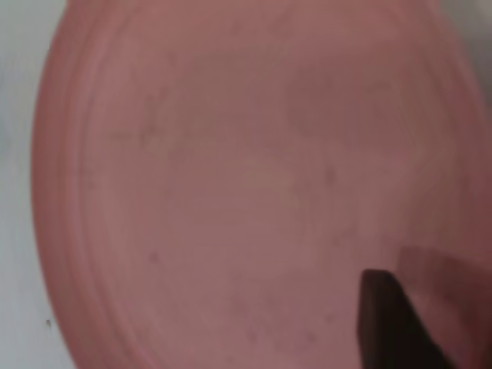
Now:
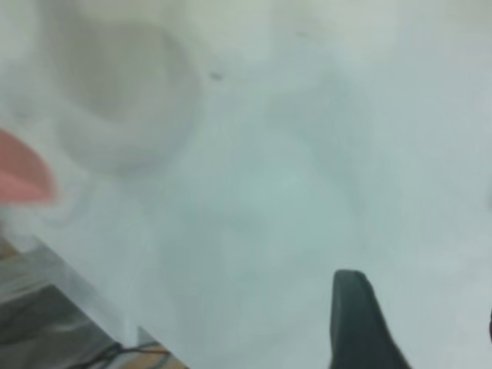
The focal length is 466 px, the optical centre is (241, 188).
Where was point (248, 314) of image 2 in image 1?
out of view
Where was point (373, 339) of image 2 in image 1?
on the gripper
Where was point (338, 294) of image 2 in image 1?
on the gripper
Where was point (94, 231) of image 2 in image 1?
out of view
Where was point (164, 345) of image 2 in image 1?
out of view
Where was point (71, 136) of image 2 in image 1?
out of view
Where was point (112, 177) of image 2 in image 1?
out of view
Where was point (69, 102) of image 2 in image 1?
out of view
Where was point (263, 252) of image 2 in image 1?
out of view
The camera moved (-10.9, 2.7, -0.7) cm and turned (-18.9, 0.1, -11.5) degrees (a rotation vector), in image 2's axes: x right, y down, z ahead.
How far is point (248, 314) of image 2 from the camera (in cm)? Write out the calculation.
In image 1: out of view, so can't triangulate
Depth by eye ≈ 31.9 cm
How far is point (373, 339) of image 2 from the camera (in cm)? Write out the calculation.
In image 1: it moves with the camera, so can't triangulate
Depth by eye ≈ 9.1 cm
